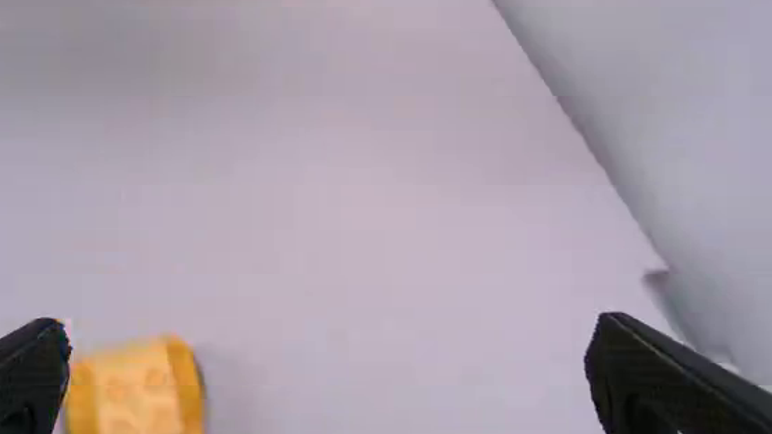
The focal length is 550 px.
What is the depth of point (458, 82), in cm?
47.1
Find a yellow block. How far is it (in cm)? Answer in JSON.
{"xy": [134, 404], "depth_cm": 22.4}
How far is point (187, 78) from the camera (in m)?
0.39
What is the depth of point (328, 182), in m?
0.37
